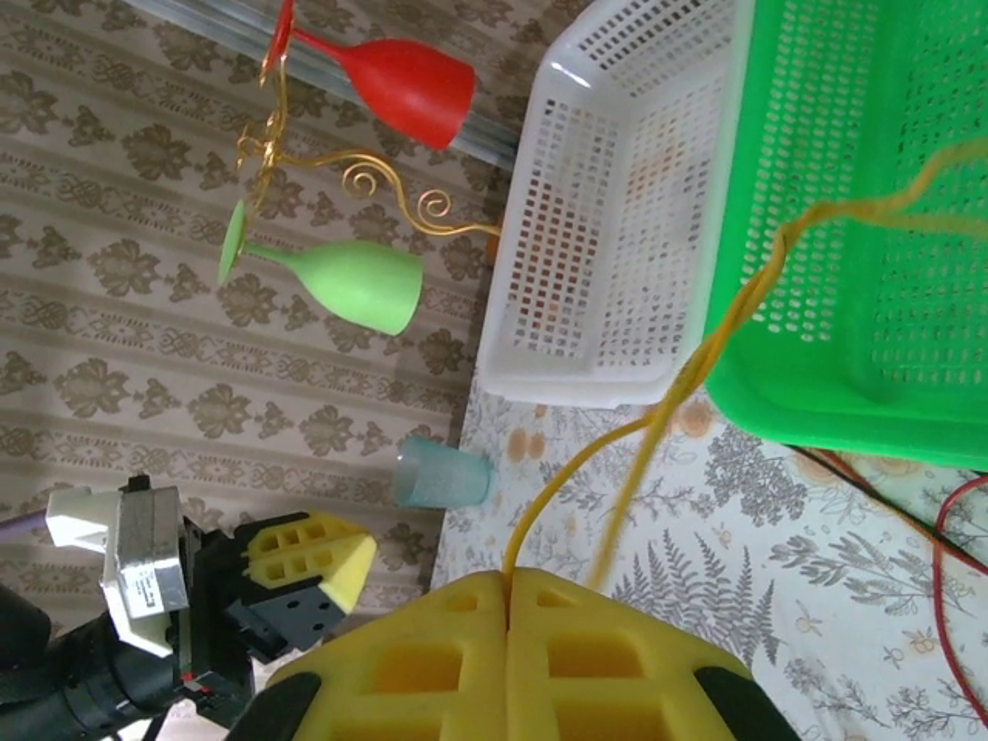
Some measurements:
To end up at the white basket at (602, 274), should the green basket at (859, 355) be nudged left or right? Left.
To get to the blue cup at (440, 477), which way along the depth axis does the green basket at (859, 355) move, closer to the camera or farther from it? Farther.
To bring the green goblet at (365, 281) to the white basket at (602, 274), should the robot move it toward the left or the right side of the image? Right.
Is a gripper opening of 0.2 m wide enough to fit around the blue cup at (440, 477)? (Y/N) Y.
